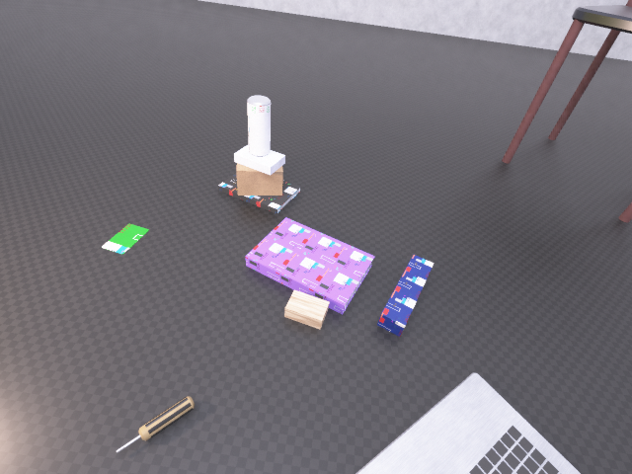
(1) is the card at 125,238 further away than 0.36 metres from cam
Write 1 for yes and 0 for no.
Solution: 1
(2) Estimate, in the real 3D scene, the distance from the book at 311,263 to the box at 260,163. Answer in metres. Tell me briefly.
Solution: 0.287 metres
(3) How much more distant than the surface at 540,460 is the can at 259,125 in metres? Tell me briefly.
Solution: The can at 259,125 is 0.300 metres farther back.
(4) whats closer to the camera the box at 260,163 or the surface at 412,352
Tell me briefly.
Solution: That's the surface at 412,352.
(5) Checking: how far is the book at 311,263 from my camera right now in metres? Tell me briefly.
Solution: Roughly 0.721 metres from the viewpoint.
(6) How distant is the surface at 540,460 from the card at 125,238 in metres? Tell me briefly.
Solution: Approximately 0.847 metres.
(7) Is it the surface at 591,347 or the surface at 457,429 that's farther from the camera? Tell me briefly.
Solution: That would be the surface at 591,347.
